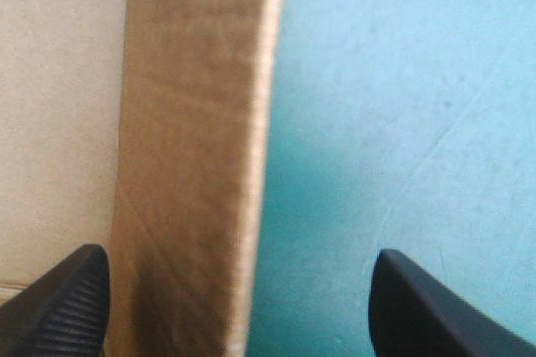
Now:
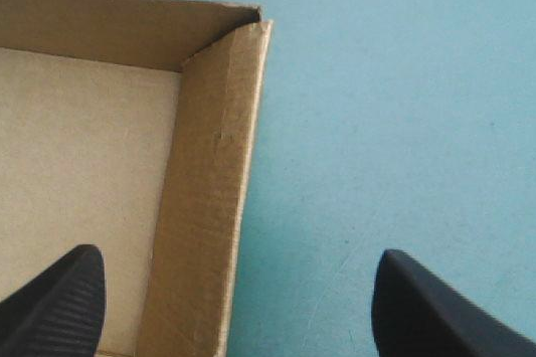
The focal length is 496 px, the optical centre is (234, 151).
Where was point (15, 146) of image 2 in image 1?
out of view
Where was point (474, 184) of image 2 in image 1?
out of view
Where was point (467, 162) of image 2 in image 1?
out of view
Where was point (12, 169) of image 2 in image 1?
out of view
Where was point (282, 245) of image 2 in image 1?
[331, 116]
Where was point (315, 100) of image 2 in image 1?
out of view
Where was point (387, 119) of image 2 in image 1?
out of view
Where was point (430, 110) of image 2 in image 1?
out of view
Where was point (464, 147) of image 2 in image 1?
out of view
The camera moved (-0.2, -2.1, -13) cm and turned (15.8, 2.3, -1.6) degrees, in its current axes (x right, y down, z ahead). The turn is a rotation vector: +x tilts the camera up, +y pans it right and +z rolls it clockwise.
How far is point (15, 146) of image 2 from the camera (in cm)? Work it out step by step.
Match in image 1: out of view, so can't triangulate
Depth: about 30.2 cm
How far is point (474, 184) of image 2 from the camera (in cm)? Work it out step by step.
Match in image 1: out of view, so can't triangulate
Depth: about 30.9 cm
